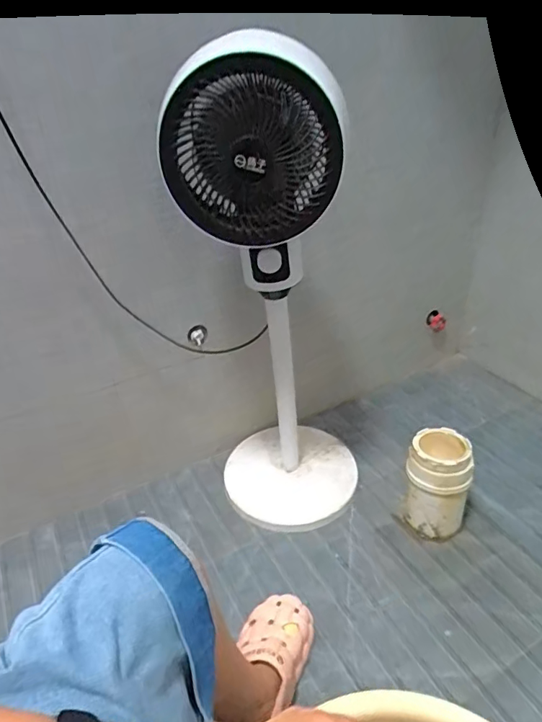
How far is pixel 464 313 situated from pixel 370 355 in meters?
0.30

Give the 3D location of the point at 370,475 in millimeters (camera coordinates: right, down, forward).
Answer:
(211, 243, 1034)

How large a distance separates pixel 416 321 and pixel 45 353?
0.88m

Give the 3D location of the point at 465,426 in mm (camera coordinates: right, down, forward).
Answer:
(463, 157, 1160)

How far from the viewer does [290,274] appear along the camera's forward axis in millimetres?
753

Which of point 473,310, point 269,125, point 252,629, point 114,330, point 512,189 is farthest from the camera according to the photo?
point 473,310

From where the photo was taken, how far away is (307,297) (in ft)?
3.39

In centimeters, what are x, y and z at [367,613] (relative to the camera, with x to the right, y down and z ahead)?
(15.7, 40.9, 79.1)

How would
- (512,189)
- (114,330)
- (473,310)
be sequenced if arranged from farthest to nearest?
(473,310), (512,189), (114,330)

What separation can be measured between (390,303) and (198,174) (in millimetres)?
684

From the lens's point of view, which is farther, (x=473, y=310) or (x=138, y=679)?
(x=473, y=310)

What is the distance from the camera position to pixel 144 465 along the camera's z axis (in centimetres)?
104.5

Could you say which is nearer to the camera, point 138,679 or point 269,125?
point 138,679

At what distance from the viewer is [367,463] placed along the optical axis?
1.07 m

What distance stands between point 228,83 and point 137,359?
1.666 ft

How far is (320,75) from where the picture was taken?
0.52 meters

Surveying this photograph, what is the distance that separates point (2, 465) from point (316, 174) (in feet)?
2.64

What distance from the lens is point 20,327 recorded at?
0.81 meters

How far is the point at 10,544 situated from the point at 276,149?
86.7 cm

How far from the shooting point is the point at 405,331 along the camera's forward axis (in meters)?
1.25

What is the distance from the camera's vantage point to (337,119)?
55.8 cm

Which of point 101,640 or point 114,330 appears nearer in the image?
point 101,640

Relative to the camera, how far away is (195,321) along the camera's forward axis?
0.98 m
